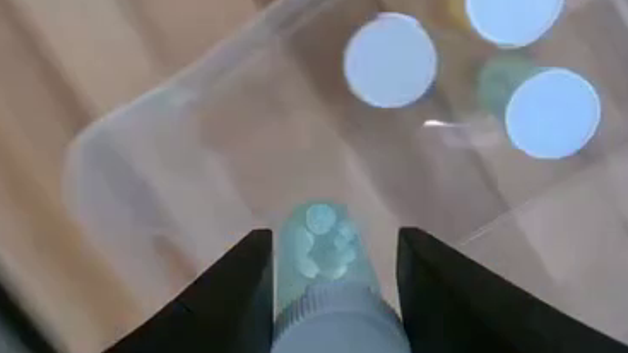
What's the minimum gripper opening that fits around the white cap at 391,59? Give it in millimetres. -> 27mm
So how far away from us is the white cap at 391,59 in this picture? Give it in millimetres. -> 163mm
